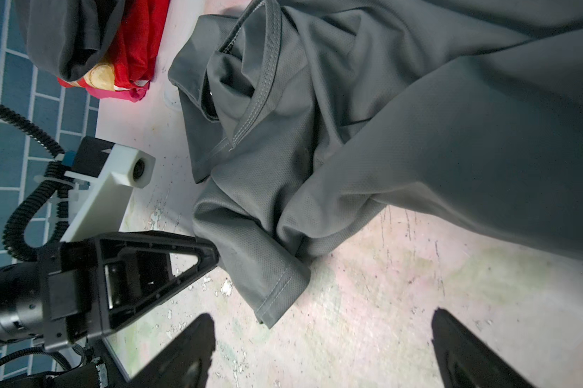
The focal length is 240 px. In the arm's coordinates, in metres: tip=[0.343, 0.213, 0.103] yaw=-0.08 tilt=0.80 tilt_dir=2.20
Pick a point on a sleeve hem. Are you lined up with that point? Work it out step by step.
Sleeve hem: pixel (279, 288)
Going straight down, the gripper lands at: (387, 276)
Offset right in the image ~ -0.065 m
Offset up in the image ~ -0.009 m
Image right, in the arm's axes = (cos(yaw), sin(yaw)) = (cos(-0.08), sin(-0.08)) = (0.997, -0.080)
Image up, in the arm's axes = (-sin(yaw), cos(yaw)) = (0.080, 0.997)
Move = offset right * image right + offset up * image up = -0.065 * (0.997, -0.080) + (-0.009) * (0.080, 0.997) = (-0.066, -0.004) m
Target = tip + move = (0.343, 0.213) + (-0.066, -0.004) = (0.277, 0.209) m
Length of the move = sqrt((-0.066)**2 + (-0.004)**2) = 0.066 m
Lined up (within 0.02 m)? 0.066 >= 0.02, so no
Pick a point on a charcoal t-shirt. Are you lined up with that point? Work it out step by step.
Charcoal t-shirt: pixel (67, 22)
Going straight down, the gripper lands at: (387, 276)
Offset right in the image ~ -0.343 m
Offset up in the image ~ 0.259 m
Image right, in the arm's axes = (cos(yaw), sin(yaw)) = (cos(-0.08), sin(-0.08)) = (0.997, -0.080)
Image up, in the arm's axes = (-sin(yaw), cos(yaw)) = (0.080, 0.997)
Move = offset right * image right + offset up * image up = -0.343 * (0.997, -0.080) + 0.259 * (0.080, 0.997) = (-0.321, 0.286) m
Target = tip + move = (0.343, 0.213) + (-0.321, 0.286) = (0.022, 0.499) m
Length of the move = sqrt((-0.321)**2 + 0.286**2) = 0.430 m
Lined up (within 0.02 m)? 0.430 >= 0.02, so no
